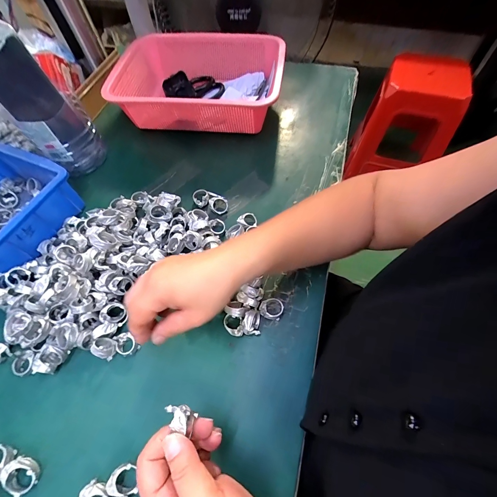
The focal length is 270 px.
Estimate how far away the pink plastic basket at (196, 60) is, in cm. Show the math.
Edge pixels: (104, 81), (280, 90)
Physical size: about 33.3 cm
Apparent size = sqrt((280 - 104)^2 + (90 - 81)^2) = 176 px
Distance = focal length * physical size / apparent size = 270 * 33.3 / 176 = 51.1 cm
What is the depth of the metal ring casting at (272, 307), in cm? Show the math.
Edge pixels: (258, 308), (284, 308)
Physical size: about 3.2 cm
Apparent size = 284 - 258 = 26 px
Distance = focal length * physical size / apparent size = 270 * 3.2 / 26 = 33.2 cm
